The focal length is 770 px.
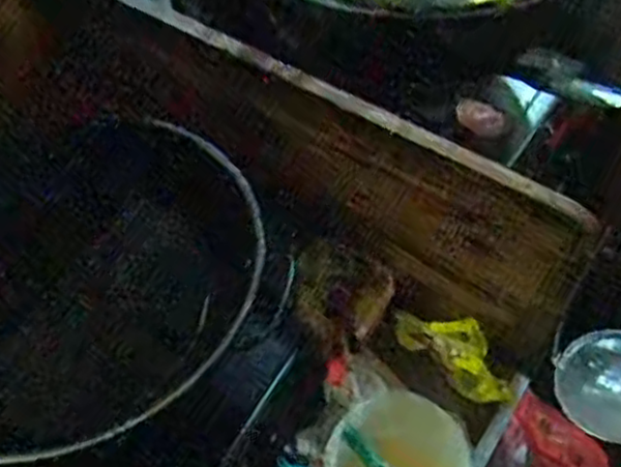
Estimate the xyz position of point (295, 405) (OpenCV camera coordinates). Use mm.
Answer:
(-14, 158, 708)

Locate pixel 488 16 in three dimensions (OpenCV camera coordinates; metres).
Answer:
(0.172, -0.210, 0.752)

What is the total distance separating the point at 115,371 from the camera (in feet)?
2.346

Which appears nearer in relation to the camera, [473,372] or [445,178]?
[445,178]

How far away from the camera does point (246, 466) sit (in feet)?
2.252

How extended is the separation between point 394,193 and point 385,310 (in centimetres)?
17.1

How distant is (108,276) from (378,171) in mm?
268

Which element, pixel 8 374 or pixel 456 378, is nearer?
pixel 8 374

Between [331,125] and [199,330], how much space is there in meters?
0.229

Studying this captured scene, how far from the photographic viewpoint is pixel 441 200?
25.68 inches

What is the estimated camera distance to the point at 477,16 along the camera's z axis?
2.459ft

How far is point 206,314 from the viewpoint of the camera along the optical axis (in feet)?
2.395

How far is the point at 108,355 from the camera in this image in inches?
28.16

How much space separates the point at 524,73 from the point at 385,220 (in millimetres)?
209

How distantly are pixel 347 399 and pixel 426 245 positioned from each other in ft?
0.534

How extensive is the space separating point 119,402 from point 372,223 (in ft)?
0.933

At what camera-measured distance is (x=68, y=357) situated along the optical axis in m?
0.708

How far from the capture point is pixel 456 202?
2.115 feet

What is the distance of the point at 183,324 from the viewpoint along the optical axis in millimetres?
727

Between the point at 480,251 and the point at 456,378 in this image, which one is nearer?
the point at 480,251

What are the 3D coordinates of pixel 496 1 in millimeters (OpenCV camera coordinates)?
(181, -225, 754)
